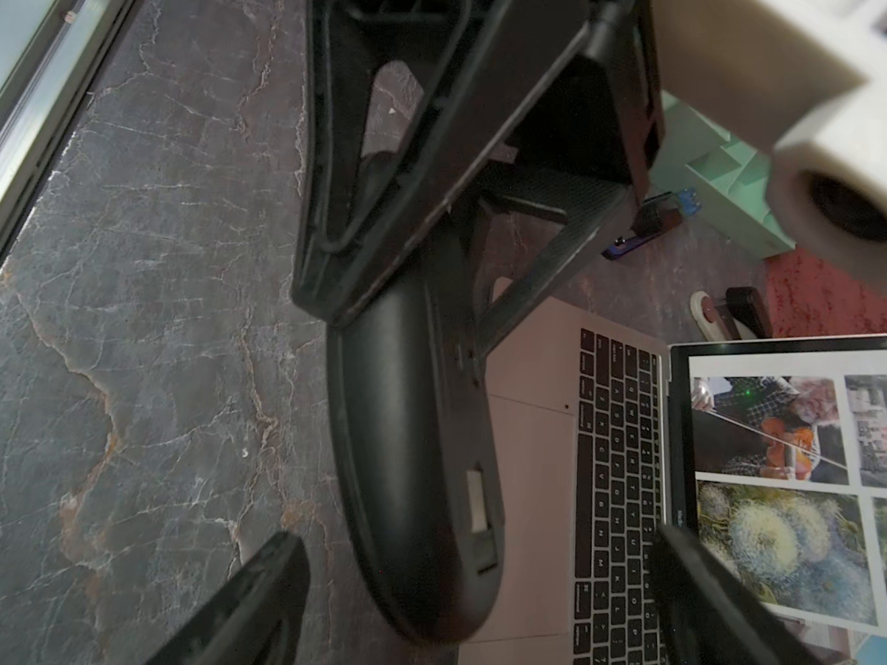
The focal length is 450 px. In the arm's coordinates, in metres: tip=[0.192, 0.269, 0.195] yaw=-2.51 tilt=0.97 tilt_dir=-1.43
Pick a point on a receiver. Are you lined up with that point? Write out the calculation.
Receiver: at (477, 503)
Spot straight below the gripper: (477, 556)
Offset right in the image ≈ -0.002 m
Offset up in the image ≈ 0.010 m
Image right, in the arm's axes = (cos(yaw), sin(yaw)) = (cos(-2.51), sin(-2.51)) = (-0.807, -0.590)
Image up, in the arm's axes = (-sin(yaw), cos(yaw)) = (0.590, -0.807)
Move = offset right × image right + offset up × image up = -0.002 × (-0.807, -0.590) + 0.010 × (0.590, -0.807) = (0.008, -0.007) m
New position = tip + move = (0.192, 0.269) + (0.008, -0.007) = (0.200, 0.262) m
Length of the move = √(0.008² + (-0.007)²) = 0.011 m
Lined up (within 0.02 m)? 0.011 < 0.02, so yes
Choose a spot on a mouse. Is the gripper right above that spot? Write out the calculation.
Mouse: at (416, 463)
Spot straight below the gripper: (477, 556)
Offset right in the image ≈ -0.020 m
Offset up in the image ≈ 0.017 m
Image right, in the arm's axes = (cos(yaw), sin(yaw)) = (cos(-2.51), sin(-2.51)) = (-0.807, -0.590)
Image up, in the arm's axes = (-sin(yaw), cos(yaw)) = (0.590, -0.807)
Move = offset right × image right + offset up × image up = -0.020 × (-0.807, -0.590) + 0.017 × (0.590, -0.807) = (0.026, -0.002) m
New position = tip + move = (0.192, 0.269) + (0.026, -0.002) = (0.218, 0.267) m
Length of the move = √(0.026² + (-0.002)²) = 0.026 m
Lined up (within 0.02 m)? 0.026 ≥ 0.02, so no
